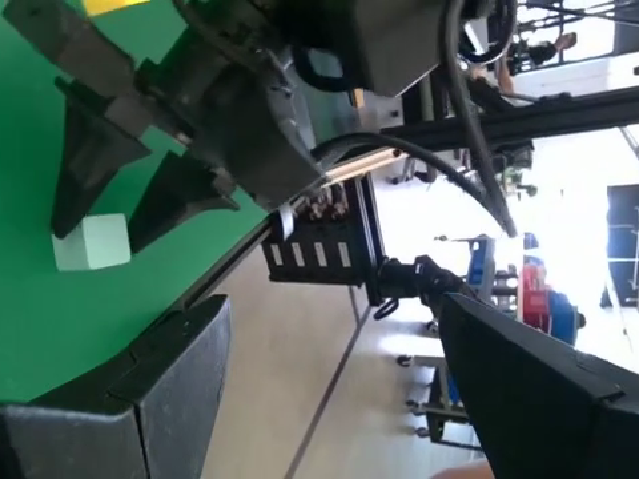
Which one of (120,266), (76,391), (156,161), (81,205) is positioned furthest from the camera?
(156,161)

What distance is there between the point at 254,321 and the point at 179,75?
174.4cm

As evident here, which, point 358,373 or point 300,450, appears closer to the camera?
point 300,450

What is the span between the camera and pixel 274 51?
20.1 centimetres

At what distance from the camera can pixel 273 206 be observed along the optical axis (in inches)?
8.03

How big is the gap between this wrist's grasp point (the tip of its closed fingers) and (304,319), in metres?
2.200

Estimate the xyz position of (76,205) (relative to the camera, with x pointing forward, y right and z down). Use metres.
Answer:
(0.216, -0.126, -0.018)

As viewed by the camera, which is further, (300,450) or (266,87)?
(300,450)

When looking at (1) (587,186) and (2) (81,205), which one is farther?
(1) (587,186)

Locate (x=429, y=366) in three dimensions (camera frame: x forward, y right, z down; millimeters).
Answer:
(4237, 1058, 1234)

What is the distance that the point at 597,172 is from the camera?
4.346 m

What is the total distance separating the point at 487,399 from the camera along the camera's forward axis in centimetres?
8.5

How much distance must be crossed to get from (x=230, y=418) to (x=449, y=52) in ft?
5.791

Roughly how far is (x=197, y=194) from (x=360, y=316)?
109.85 inches

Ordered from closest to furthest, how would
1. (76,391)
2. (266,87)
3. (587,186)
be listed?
(76,391) < (266,87) < (587,186)

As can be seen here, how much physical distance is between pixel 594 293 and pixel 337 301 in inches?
121.99

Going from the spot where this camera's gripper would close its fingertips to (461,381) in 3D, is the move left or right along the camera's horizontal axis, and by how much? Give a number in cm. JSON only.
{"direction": "right", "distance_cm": 2.7}

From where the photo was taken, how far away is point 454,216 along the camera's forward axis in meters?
4.833

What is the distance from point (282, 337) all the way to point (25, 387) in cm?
188.8

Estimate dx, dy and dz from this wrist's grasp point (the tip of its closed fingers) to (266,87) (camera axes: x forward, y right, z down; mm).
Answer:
(79, -26, -87)

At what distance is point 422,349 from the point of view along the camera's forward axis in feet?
14.173

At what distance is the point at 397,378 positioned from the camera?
12.021 feet

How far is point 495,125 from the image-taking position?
549mm

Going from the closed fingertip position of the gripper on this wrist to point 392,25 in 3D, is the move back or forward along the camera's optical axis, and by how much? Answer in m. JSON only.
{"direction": "forward", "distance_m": 0.051}

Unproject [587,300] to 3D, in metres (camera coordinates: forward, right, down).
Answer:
(4.393, 2.641, 0.600)

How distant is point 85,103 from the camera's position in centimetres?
19.4

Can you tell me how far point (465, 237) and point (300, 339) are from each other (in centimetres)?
310.8
